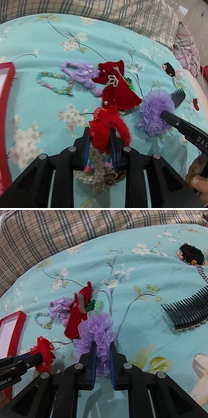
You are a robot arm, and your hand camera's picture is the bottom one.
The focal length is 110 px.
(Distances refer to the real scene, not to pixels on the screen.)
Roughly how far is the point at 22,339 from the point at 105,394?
268 mm

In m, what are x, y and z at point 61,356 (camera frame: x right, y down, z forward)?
(-0.083, 0.083, 0.193)

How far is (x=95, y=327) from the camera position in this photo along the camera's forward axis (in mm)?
121

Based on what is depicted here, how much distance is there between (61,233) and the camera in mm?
307

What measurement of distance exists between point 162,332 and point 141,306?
55 mm

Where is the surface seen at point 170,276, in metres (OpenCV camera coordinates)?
(0.121, -0.069, 0.168)

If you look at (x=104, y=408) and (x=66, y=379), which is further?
(x=104, y=408)

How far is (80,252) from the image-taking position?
315 mm

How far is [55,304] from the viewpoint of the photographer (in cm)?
24.4

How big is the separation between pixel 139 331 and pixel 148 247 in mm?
210

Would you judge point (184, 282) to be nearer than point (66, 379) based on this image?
No

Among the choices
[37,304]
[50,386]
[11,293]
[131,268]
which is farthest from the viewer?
[11,293]

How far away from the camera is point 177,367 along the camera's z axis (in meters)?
0.10

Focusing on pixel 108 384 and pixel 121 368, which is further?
pixel 108 384

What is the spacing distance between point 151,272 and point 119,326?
12.0 cm

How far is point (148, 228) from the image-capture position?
0.889 feet

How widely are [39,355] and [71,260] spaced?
0.28 m

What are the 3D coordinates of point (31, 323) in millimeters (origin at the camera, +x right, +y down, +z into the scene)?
(-208, 28, 269)

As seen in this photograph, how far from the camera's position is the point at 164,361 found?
0.11 metres

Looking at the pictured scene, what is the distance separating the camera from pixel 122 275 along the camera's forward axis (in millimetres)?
217

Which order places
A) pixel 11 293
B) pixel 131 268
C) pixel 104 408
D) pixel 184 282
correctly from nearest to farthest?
pixel 104 408 < pixel 184 282 < pixel 131 268 < pixel 11 293

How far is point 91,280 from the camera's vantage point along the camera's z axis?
253 mm

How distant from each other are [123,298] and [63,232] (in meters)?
0.35
